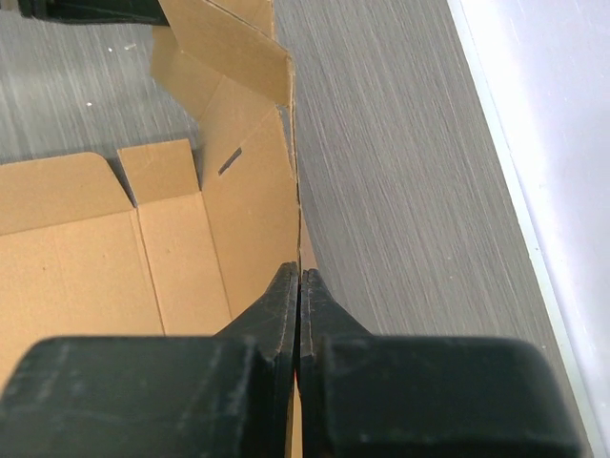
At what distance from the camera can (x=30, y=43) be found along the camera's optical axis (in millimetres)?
323

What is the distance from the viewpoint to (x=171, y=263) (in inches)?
13.10

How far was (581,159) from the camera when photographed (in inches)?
15.09

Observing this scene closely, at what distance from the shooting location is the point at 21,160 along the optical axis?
31.1 cm

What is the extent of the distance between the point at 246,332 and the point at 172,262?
0.898 ft

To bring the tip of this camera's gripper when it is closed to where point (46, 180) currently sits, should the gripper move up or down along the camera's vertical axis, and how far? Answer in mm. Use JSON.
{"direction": "up", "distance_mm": 58}

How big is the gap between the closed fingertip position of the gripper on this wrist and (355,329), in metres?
0.066

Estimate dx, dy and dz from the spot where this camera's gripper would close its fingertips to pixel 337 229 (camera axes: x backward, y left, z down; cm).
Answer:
(-22.8, -3.4, -1.7)

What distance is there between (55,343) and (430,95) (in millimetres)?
451

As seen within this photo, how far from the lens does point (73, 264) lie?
12.29 inches

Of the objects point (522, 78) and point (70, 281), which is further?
point (522, 78)

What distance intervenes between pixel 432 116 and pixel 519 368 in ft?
1.408

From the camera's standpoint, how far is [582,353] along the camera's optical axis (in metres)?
0.440

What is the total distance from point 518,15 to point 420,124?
156 mm

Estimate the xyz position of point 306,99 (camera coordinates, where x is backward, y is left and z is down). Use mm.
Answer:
(-383, 0, -132)

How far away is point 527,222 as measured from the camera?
0.439 m

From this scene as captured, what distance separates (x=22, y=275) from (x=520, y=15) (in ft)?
1.790

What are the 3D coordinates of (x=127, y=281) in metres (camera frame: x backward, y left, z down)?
(-0.322, 0.155, 0.045)

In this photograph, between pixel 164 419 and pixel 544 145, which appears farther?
pixel 544 145

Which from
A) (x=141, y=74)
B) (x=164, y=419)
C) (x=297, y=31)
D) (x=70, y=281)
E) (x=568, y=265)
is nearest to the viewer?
(x=164, y=419)

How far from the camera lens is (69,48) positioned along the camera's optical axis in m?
0.330

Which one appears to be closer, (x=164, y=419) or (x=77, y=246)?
(x=164, y=419)

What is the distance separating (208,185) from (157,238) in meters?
0.067

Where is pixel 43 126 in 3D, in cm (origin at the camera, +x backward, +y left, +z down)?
(-31.8, 22.7, -8.8)

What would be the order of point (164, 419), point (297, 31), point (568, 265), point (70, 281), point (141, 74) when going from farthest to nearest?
point (568, 265) → point (297, 31) → point (141, 74) → point (70, 281) → point (164, 419)

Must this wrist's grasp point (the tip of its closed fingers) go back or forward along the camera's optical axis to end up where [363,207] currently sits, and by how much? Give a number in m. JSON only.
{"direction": "forward", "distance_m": 0.237}

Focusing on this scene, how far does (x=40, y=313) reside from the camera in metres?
0.302
